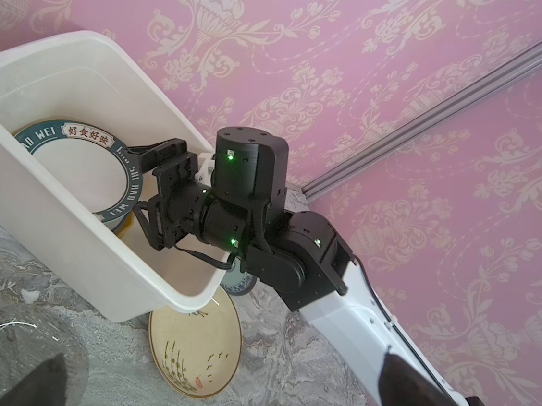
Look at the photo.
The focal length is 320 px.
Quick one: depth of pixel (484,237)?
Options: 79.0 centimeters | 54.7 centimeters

79.0 centimeters

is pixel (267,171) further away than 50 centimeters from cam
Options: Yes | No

No

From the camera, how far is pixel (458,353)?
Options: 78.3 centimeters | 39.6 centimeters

78.3 centimeters

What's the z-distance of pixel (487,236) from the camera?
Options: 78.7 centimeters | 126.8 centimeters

78.7 centimeters

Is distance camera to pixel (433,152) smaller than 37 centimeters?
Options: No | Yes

No

